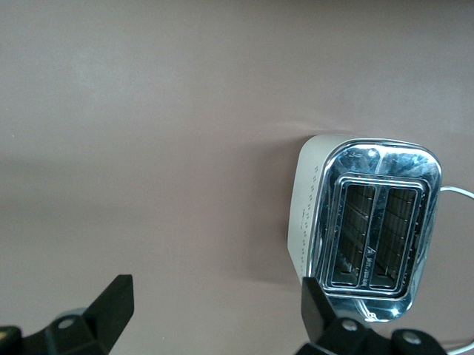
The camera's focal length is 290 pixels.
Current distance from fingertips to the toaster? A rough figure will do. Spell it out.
two hundred seventy millimetres

